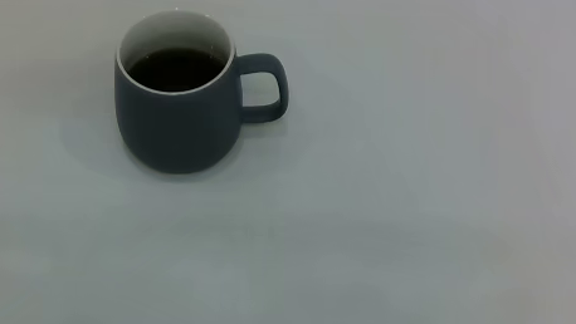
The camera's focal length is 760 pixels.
width (the cup): 0.105 m
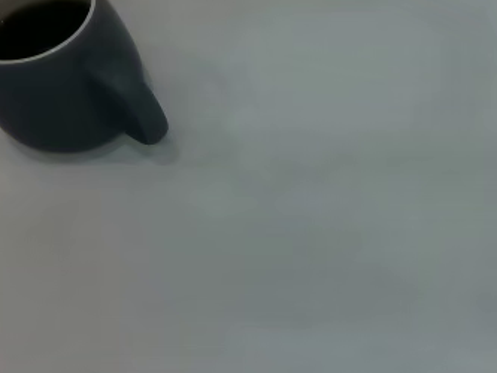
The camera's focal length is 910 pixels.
width (the handle at pixel [124, 85]): 0.023 m
